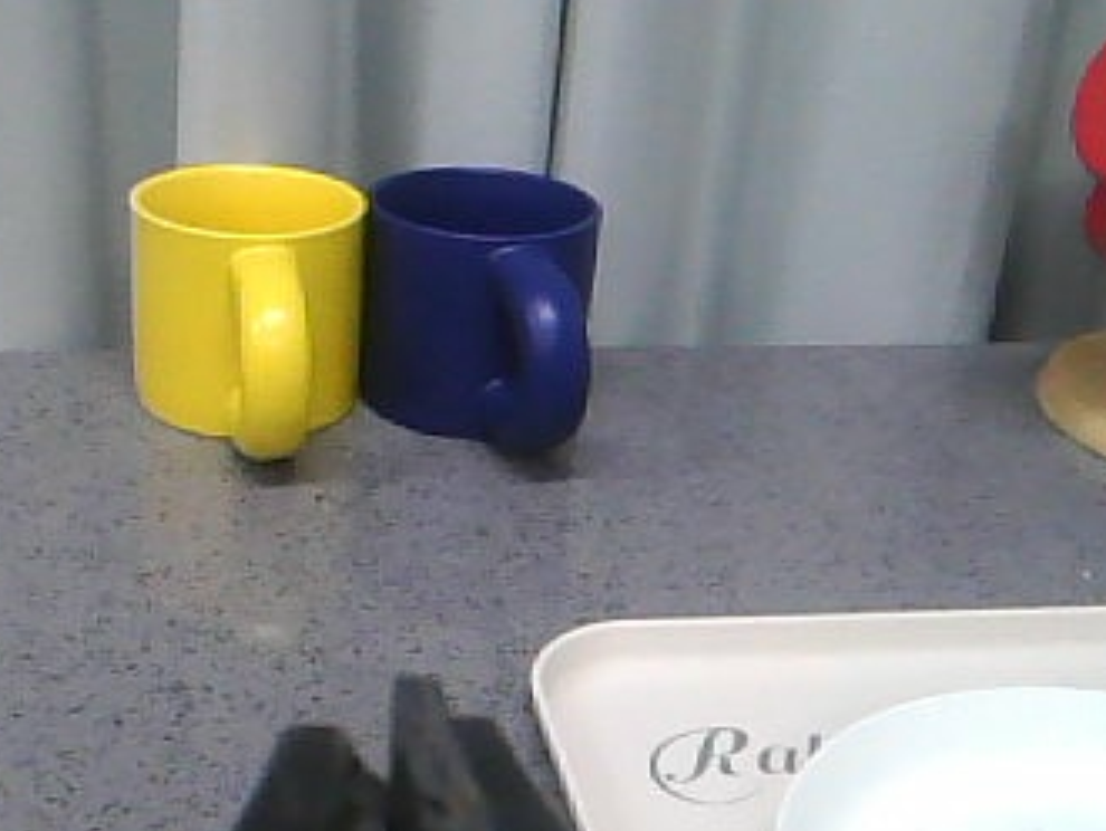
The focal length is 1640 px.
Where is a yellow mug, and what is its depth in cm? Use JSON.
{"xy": [249, 249], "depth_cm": 57.4}
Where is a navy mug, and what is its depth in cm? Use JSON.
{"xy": [480, 256], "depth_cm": 57.9}
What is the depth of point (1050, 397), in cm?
65.2
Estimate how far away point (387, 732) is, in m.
0.445
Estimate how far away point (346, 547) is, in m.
0.541
